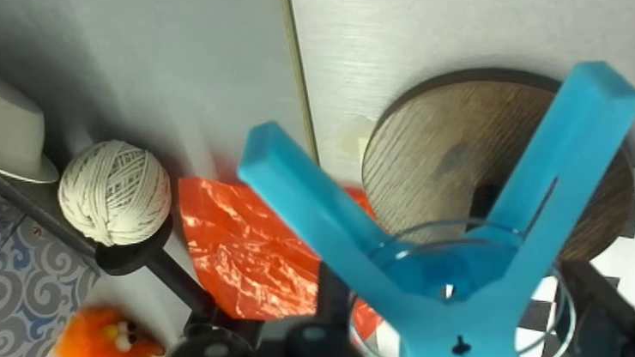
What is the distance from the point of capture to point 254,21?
1.247 feet

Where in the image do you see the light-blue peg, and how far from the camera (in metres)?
[450, 326], 0.160 metres

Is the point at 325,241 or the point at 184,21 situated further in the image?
the point at 184,21

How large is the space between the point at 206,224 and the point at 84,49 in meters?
0.149

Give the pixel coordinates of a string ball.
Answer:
(115, 192)

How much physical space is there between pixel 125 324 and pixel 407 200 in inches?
16.16

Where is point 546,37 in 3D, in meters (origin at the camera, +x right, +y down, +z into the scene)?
(0.120, -0.074, 0.333)

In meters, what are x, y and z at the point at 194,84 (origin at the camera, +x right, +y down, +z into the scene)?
(-0.082, -0.062, 0.425)

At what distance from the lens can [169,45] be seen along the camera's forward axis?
411 millimetres

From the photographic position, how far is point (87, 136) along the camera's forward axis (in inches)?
19.51

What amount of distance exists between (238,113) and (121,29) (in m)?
0.092

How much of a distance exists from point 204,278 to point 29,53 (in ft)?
0.724

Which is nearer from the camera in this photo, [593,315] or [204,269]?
[593,315]

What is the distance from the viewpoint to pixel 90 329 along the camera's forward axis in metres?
0.669

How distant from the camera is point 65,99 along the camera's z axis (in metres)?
0.476

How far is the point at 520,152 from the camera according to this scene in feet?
1.202

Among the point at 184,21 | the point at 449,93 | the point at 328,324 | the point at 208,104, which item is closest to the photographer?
the point at 328,324

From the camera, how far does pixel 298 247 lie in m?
0.485

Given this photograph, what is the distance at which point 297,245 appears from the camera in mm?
483
